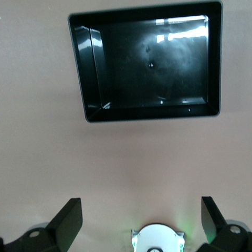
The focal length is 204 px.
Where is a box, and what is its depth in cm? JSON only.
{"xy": [91, 79], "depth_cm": 53.2}
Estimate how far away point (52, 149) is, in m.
0.65
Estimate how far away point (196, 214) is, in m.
0.69
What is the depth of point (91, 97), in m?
0.53
